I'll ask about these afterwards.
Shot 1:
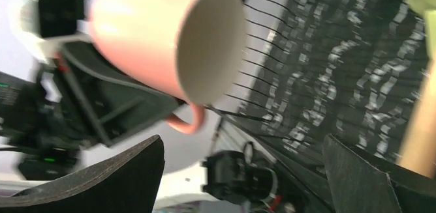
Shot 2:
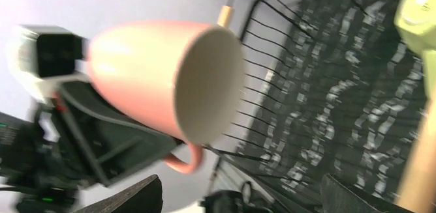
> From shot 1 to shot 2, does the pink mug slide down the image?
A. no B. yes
B
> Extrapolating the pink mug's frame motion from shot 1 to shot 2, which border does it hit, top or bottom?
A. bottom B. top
A
